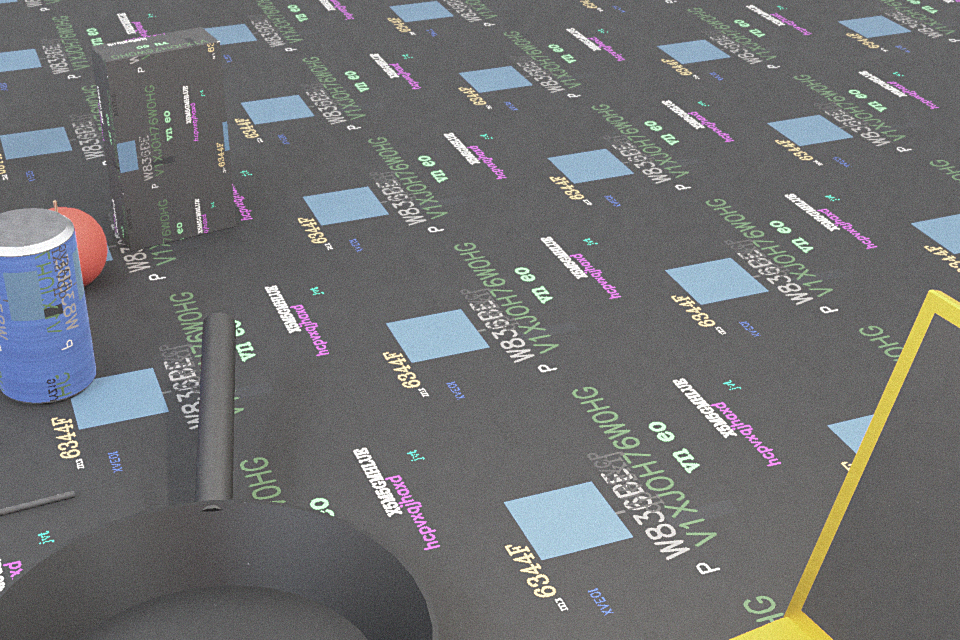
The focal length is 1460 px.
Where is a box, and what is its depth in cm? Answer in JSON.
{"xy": [165, 136], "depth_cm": 117.1}
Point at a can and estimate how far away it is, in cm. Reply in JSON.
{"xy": [42, 309], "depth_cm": 96.7}
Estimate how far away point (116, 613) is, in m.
0.818
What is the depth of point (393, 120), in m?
1.444
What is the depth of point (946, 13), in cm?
173.2
